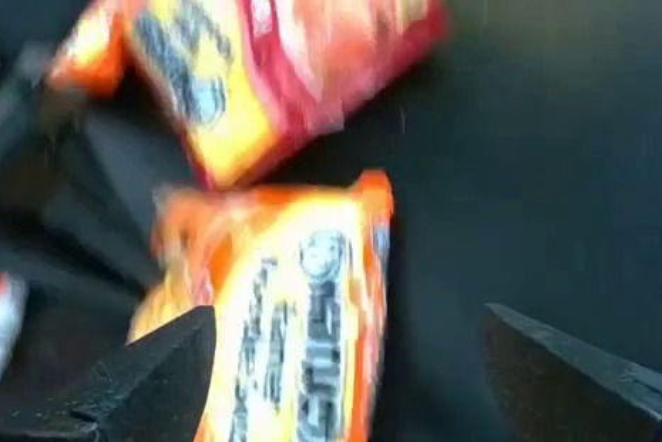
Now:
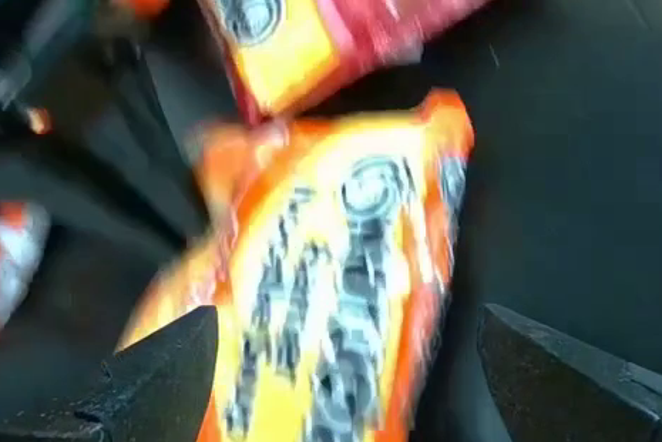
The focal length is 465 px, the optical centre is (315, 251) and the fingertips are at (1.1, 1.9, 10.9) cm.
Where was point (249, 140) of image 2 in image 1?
[207, 202]
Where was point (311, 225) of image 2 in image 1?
[278, 289]
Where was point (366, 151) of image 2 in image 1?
[316, 228]
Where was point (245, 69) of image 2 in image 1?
[199, 145]
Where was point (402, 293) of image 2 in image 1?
[354, 337]
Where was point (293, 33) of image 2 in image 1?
[236, 117]
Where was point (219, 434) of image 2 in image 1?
out of view
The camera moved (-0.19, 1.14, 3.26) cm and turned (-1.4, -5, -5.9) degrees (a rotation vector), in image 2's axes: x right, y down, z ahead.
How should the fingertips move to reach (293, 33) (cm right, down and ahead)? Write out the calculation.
Match in image 1: (236, 117)
Lens distortion: small
With the camera's turn undone = (236, 117) rotated by (1.4, 5, 5.9) degrees = (291, 101)
Disparity in y = 101 − 33 = 68 px
Pixels from centre = 101 − 251 = -150 px
Depth = (focal length × move down − pixels from centre × move ahead) ÷ disparity = (465 × 1.14 − (-150) × 3.26) ÷ 68 = (530.1 − (-489)) ÷ 68 = 1019.1 ÷ 68 = 15.0 cm
Right of the camera = (x − centre x) × depth ÷ focal length = (293 − 315) × 15.0 ÷ 465 = -0.7 cm
Down from the camera = (y − centre y) × depth ÷ focal length = (33 − 251) × 15.0 ÷ 465 = -7.0 cm
From the fingertips = (right, down, depth) − fingertips = (-0.7, -7.0, 15.0) − (1.1, 1.9, 10.9) = (-1.8, -8.9, 4.1) cm
If I closed now, would that point be between the fingertips? no
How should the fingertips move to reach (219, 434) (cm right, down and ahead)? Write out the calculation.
Match in image 1: out of view, so can't triangulate
Estimated depth ≈ 11.4 cm
Right of the camera = (x − centre x) × depth ÷ focal length = (219 − 315) × 11.4 ÷ 465 = -2.4 cm
Down from the camera = (y − centre y) × depth ÷ focal length = (434 − 251) × 11.4 ÷ 465 = 4.5 cm
From the fingertips = (right, down, depth) − fingertips = (-2.4, 4.5, 11.4) − (1.1, 1.9, 10.9) = (-3.5, 2.6, 0.5) cm
If I closed now, would that point be between the fingertips? no
